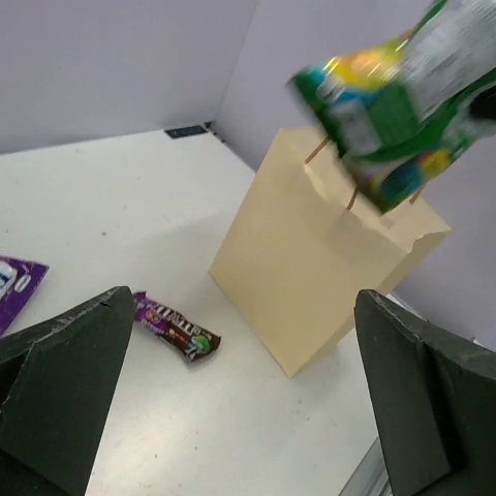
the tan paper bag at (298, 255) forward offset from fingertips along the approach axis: 0.228 m
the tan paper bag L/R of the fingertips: right
